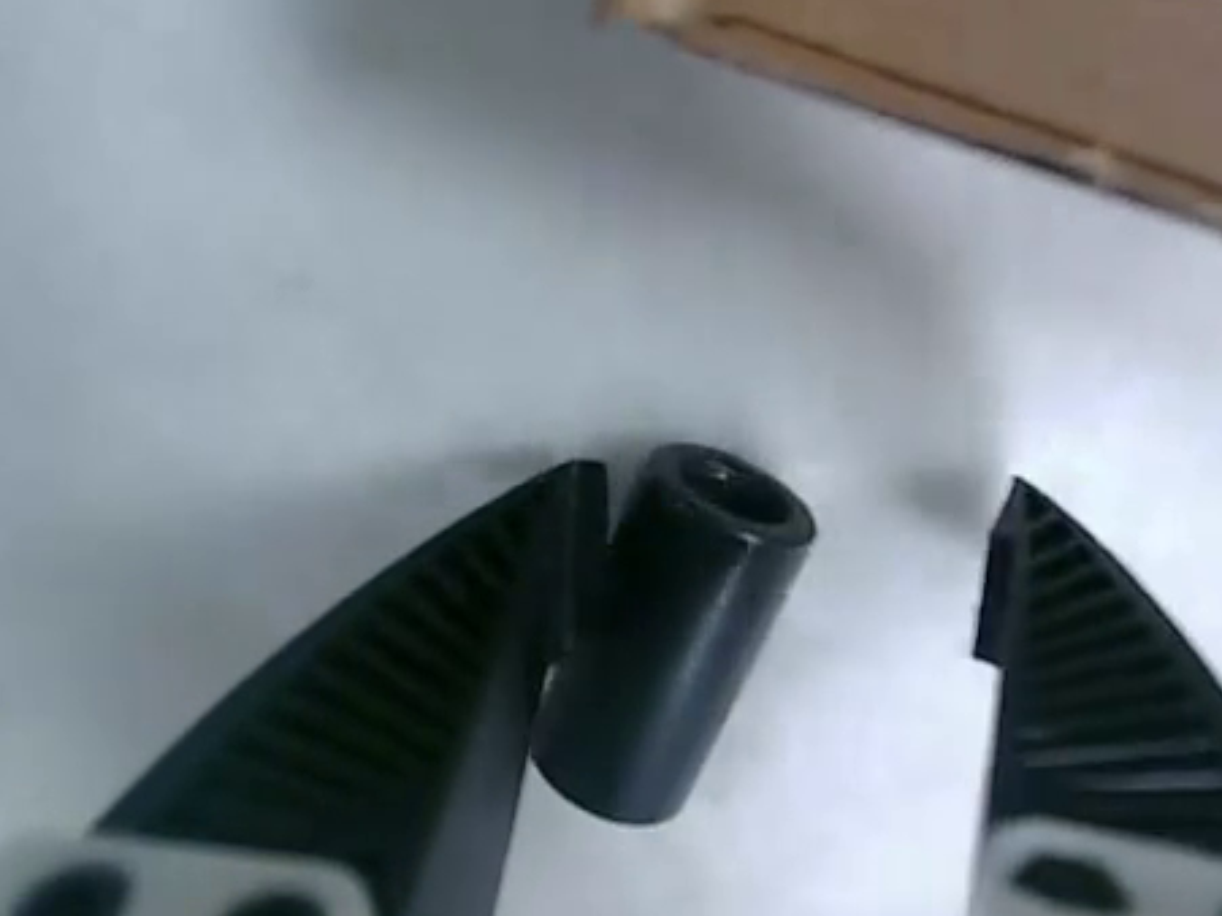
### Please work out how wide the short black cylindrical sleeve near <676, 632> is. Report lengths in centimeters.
1.7 cm

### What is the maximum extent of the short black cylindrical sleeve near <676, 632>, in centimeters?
4.0 cm

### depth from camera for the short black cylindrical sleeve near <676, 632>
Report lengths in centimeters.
12.1 cm

